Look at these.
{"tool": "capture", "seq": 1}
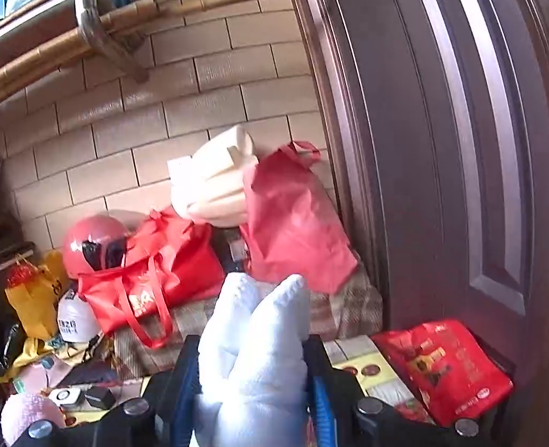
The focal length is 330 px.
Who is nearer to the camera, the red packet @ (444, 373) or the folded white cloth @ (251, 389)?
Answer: the folded white cloth
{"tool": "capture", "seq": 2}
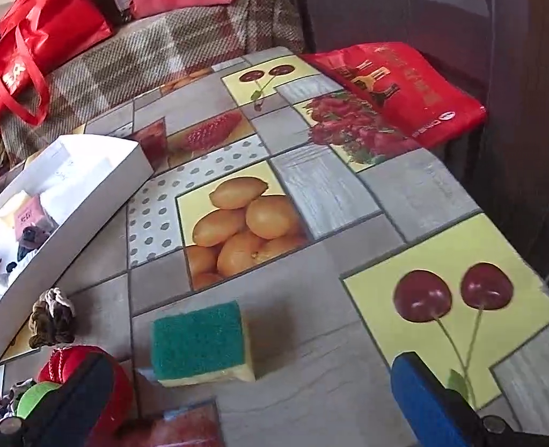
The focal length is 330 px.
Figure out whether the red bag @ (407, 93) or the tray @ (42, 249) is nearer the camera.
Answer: the tray
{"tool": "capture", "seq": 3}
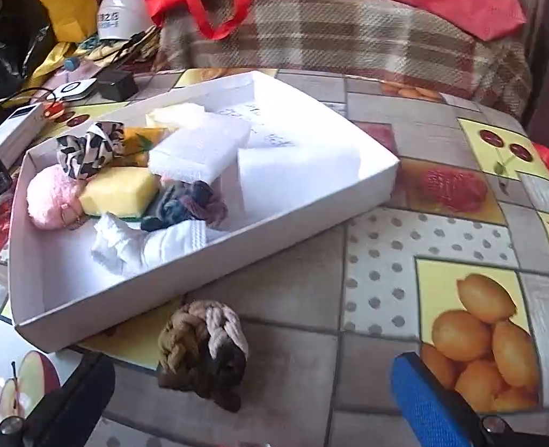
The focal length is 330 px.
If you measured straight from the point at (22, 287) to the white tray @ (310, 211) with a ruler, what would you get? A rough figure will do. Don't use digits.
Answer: twenty-one centimetres
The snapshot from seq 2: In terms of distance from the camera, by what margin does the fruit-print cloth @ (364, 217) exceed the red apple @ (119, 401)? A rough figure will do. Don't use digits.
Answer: eight centimetres
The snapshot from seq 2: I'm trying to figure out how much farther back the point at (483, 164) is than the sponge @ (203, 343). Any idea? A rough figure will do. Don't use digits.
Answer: thirty-three centimetres
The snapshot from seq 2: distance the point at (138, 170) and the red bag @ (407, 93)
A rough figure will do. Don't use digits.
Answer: forty-seven centimetres
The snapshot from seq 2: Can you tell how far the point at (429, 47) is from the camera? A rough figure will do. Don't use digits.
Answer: fifty-three centimetres
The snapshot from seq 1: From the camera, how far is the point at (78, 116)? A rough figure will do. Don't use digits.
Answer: one hundred centimetres
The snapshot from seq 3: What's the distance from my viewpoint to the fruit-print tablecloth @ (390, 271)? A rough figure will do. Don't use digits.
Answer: twenty-three centimetres
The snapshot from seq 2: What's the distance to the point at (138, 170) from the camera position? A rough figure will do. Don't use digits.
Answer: thirty-three centimetres
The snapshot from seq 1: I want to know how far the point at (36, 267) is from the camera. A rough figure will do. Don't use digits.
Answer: eighty-eight centimetres
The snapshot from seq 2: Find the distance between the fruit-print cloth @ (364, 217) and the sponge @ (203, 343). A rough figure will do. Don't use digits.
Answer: fifteen centimetres
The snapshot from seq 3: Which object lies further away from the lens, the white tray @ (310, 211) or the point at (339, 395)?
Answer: the white tray @ (310, 211)
